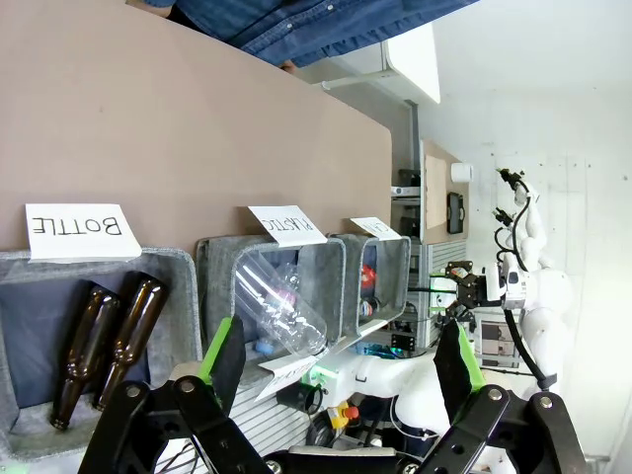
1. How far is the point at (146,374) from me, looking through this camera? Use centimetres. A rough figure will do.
That's 46 centimetres.
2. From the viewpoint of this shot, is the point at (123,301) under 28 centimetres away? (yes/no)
no
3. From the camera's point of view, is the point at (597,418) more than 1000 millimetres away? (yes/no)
yes
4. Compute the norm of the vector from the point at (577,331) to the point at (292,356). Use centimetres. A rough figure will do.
Close to 331 centimetres.
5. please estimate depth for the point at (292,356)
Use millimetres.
It's roughly 644 millimetres from the lens.
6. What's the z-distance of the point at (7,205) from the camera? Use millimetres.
The camera is 301 millimetres from the point at (7,205).
